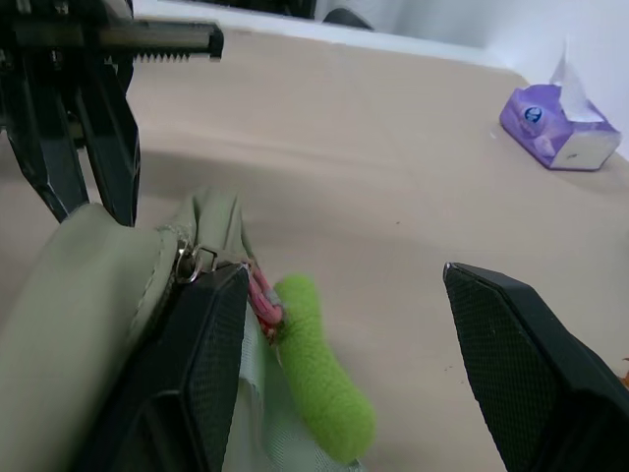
the surface at column 551, row 117 to the surface at column 600, row 154 straight line: 9 cm.
range offset the surface at column 551, row 117 behind the surface at column 203, row 309: 40 cm.
range to the surface at column 85, row 271: 8 cm.
